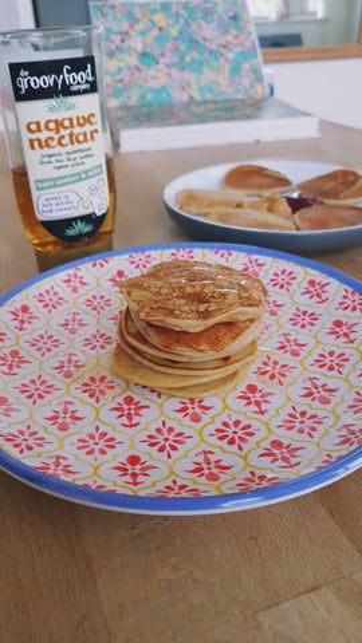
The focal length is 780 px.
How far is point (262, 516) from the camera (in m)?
0.362
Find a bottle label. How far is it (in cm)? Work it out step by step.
Position in the image: (62, 144)
Endpoints: (50, 60), (78, 240)
Apparent size = sqrt((78 - 50)**2 + (240 - 60)**2) = 182 px
Physical size ~ 11.2 cm
Distance = focal length * physical size / apparent size = 780 * 11.2 / 182 = 48.0 cm
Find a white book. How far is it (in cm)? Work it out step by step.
Position in the image: (208, 123)
Endpoints: (111, 129), (318, 118)
Apparent size = sqrt((318 - 111)**2 + (129 - 118)**2) = 207 px
Physical size ~ 23.9 cm
Distance = focal length * physical size / apparent size = 780 * 23.9 / 207 = 90.1 cm
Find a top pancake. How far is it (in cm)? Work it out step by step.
Position in the image: (193, 295)
Endpoints: (124, 295), (266, 296)
Apparent size = sqrt((266 - 124)**2 + (296 - 295)**2) = 142 px
Physical size ~ 7.9 cm
Distance = focal length * physical size / apparent size = 780 * 7.9 / 142 = 43.4 cm
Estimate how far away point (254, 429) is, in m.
0.386
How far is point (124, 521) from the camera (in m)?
0.361
